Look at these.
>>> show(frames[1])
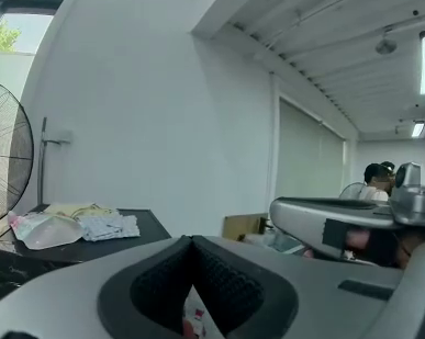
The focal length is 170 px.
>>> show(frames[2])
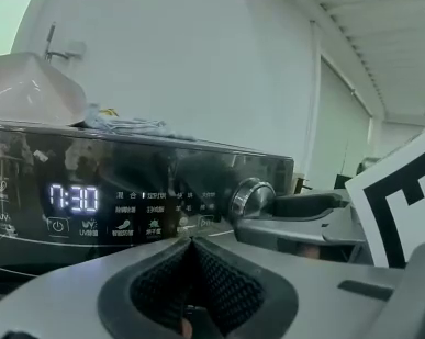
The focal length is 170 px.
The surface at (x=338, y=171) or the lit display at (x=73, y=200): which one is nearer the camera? the lit display at (x=73, y=200)
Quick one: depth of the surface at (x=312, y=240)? 9.6 centimetres
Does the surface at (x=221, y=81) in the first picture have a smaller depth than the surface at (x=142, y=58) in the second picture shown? no
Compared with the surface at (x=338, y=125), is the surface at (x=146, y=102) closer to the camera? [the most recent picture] yes
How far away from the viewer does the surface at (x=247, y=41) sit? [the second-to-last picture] 156.8 centimetres
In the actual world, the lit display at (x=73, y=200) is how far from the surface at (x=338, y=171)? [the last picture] 353.2 centimetres
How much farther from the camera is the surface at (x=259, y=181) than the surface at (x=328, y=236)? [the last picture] 9.6 centimetres
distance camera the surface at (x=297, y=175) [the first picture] 259.2 centimetres
